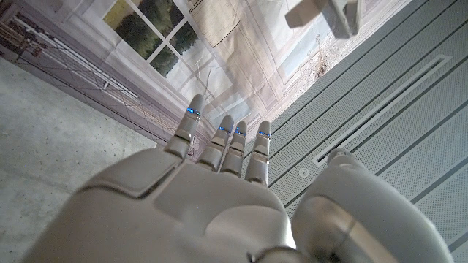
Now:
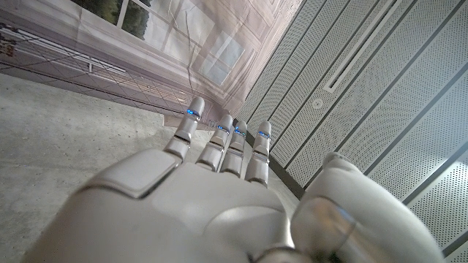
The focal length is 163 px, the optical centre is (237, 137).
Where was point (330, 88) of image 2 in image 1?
[317, 161]
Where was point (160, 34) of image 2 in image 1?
[182, 77]
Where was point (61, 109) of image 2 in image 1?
[57, 109]
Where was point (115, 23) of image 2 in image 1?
[145, 58]
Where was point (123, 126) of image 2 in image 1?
[112, 141]
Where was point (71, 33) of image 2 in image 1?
[102, 54]
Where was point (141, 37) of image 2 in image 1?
[164, 75]
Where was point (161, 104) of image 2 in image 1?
[159, 134]
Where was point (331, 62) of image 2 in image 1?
[322, 139]
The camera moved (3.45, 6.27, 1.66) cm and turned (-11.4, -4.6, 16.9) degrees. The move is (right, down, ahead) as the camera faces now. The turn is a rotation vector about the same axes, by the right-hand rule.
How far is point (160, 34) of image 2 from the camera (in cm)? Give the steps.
Same point in image 1: (182, 77)
Lens distortion: small, but non-square pixels can throw off triangulation
Estimated depth ≈ 52.1 cm
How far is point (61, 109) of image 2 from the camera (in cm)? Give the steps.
Same point in image 1: (57, 109)
Lens distortion: small
Corrected for the turn = (57, 109) rotated by (11.4, 4.6, -16.9) degrees = (76, 128)
Parallax in y = 128 - 109 = 19 px
Pixels from centre = 128 - 137 = -9 px
Depth = (focal length · move down - pixels from centre · move ahead) / parallax = (163 · 6.27 - (-9) · 1.66) / 19 = (1022.01 - (-14.94)) / 19 = 1036.95 / 19 = 54.6 cm
